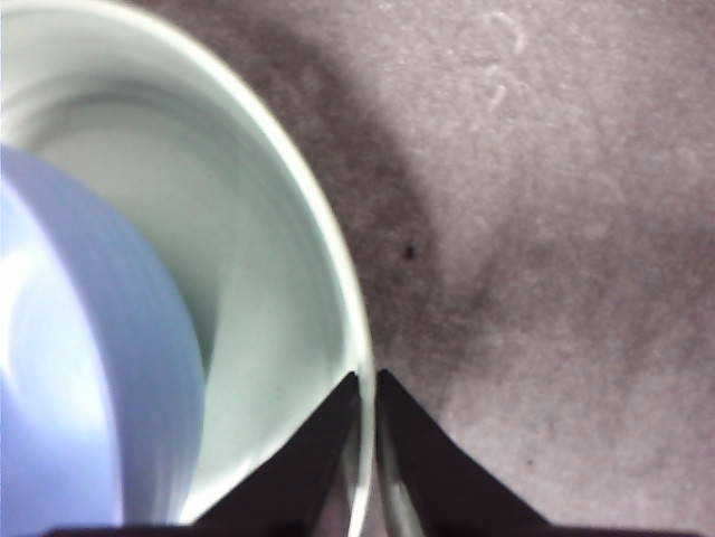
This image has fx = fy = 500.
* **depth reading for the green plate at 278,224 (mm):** 139
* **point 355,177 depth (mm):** 136
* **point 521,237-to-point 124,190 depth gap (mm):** 31
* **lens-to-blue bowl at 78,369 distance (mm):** 151
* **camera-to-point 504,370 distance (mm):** 128
